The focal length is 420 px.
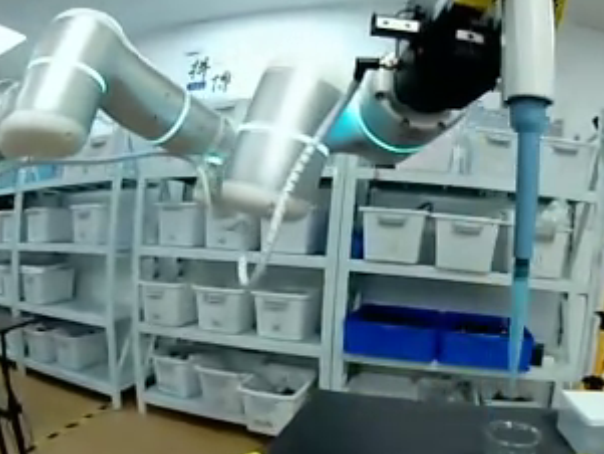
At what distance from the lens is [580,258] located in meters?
1.890

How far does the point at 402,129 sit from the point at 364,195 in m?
1.756

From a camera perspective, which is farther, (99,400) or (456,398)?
(99,400)

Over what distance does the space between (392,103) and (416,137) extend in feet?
0.161

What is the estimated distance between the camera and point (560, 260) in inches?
61.89

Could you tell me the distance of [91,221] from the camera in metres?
2.394

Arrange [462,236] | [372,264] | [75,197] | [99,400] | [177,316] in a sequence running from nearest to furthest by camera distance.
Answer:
[462,236]
[372,264]
[177,316]
[99,400]
[75,197]

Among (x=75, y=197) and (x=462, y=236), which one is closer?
(x=462, y=236)

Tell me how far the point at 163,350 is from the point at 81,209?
1028mm

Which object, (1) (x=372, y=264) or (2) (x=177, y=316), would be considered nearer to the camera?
(1) (x=372, y=264)

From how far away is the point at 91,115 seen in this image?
48.8 centimetres

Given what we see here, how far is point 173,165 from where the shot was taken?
2275 mm

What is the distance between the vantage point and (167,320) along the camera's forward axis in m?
2.192

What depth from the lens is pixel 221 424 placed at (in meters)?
2.148

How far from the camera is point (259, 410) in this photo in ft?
6.147

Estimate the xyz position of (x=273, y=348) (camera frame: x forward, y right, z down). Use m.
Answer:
(1.998, -0.149, 0.575)

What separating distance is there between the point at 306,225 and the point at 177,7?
2.048m

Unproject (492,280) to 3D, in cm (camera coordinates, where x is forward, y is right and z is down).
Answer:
(165.9, 80.5, 21.3)

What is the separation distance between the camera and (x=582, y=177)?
1.587m

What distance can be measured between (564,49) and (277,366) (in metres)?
2.557

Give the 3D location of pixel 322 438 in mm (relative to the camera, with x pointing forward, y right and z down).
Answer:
(549, 18, 297)

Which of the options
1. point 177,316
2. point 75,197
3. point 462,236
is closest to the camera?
point 462,236

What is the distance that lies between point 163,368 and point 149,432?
1.258 feet
